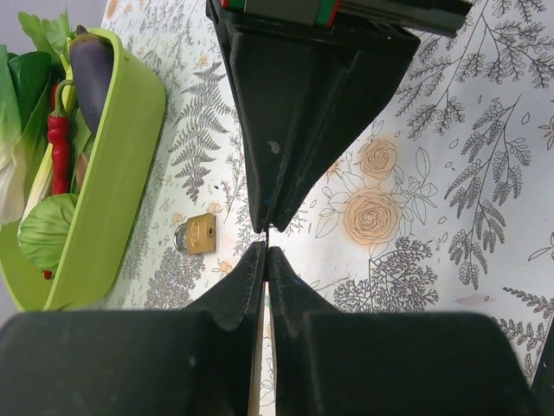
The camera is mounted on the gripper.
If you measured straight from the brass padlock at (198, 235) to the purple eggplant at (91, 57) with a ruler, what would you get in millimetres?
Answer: My estimate is 240 mm.
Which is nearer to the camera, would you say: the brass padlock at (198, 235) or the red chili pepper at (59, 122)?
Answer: The brass padlock is nearer the lens.
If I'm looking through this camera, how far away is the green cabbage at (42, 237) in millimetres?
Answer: About 377 mm.
